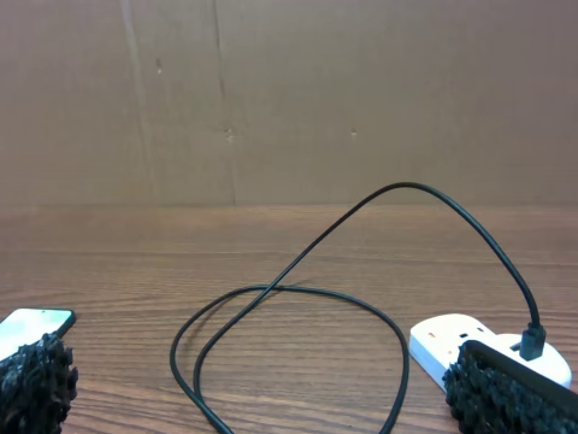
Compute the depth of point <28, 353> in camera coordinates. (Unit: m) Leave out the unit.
0.076
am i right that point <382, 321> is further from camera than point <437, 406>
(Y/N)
Y
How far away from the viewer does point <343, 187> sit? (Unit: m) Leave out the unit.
0.623
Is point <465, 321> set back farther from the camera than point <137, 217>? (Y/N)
N
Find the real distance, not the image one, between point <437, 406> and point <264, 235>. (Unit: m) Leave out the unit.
0.315
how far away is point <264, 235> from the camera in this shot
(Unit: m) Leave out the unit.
0.550
